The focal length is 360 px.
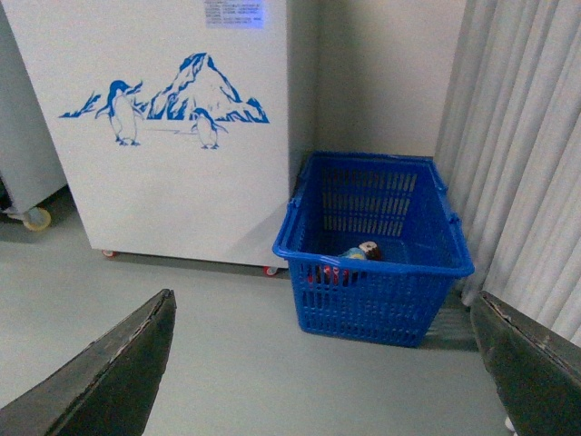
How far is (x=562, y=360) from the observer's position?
0.239ft

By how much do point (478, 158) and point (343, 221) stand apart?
38.6 centimetres

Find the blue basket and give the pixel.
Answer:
[408, 269]

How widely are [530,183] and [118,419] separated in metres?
0.64

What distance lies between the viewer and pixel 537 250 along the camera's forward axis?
1.826 ft

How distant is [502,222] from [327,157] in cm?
43.7

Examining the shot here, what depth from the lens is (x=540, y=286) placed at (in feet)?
1.77

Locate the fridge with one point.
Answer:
(181,208)

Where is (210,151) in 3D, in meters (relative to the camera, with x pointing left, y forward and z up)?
(0.163, 0.732, 0.144)

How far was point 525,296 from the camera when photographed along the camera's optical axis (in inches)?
23.06

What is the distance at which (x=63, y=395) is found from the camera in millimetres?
64

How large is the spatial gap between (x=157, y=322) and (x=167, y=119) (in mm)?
690

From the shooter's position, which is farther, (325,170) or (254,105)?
(325,170)

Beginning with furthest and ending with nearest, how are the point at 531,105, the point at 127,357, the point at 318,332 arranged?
the point at 318,332
the point at 531,105
the point at 127,357

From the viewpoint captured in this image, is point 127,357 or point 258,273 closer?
point 127,357

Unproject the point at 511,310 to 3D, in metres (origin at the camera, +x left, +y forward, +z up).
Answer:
(-0.055, 0.089, -0.022)

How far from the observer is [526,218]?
0.58 meters

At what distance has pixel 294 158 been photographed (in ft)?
2.55

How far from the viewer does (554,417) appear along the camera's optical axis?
74 mm
